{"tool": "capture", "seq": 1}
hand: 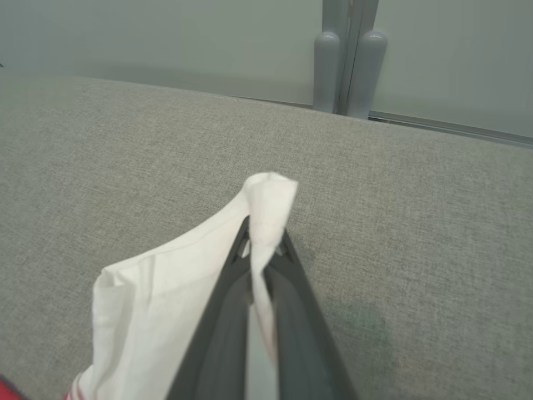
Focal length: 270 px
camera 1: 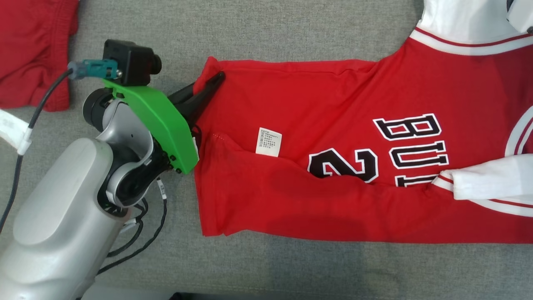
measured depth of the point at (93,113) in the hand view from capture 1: 9.7 inches.
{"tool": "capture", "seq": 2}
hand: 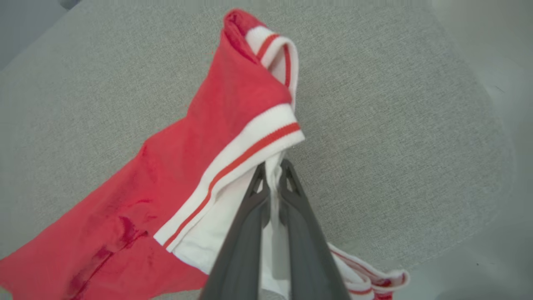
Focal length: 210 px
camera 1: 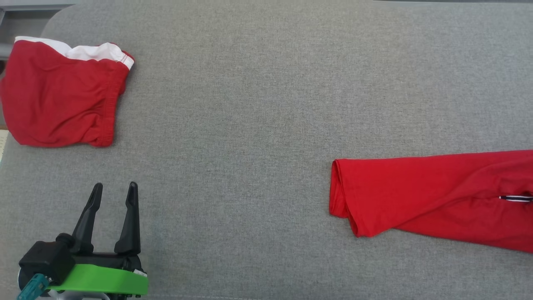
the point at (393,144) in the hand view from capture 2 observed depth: 7.0 inches.
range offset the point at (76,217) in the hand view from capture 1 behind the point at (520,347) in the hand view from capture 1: 2.1 inches.
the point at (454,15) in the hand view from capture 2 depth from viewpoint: 7.1 inches.
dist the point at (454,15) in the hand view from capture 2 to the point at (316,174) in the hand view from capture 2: 7.7 inches.
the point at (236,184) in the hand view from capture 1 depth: 7.6 inches.
